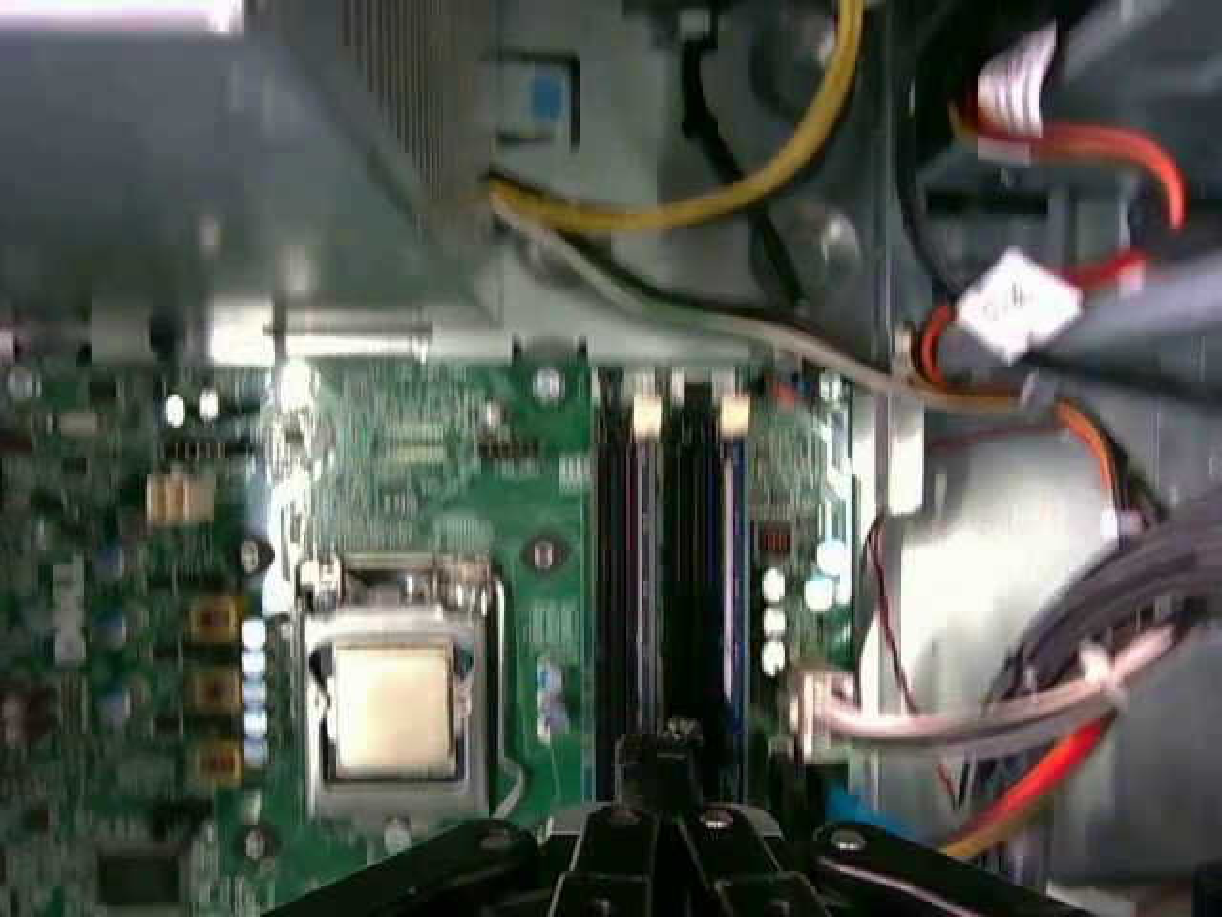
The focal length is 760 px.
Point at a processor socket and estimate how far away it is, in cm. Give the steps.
Pixel: (392, 688)
Endpoints: (390, 645), (393, 779)
Size in pixels = sqrt((393 - 390)^2 + (779 - 645)^2) = 134 px
True size: about 3.5 cm
Distance from the camera = focal length * true size / size in pixels = 760 * 3.5 / 134 = 19.9 cm
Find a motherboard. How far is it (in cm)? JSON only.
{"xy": [340, 610], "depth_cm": 19.1}
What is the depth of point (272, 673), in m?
0.191
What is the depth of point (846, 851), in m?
0.094
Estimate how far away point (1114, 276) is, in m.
0.134
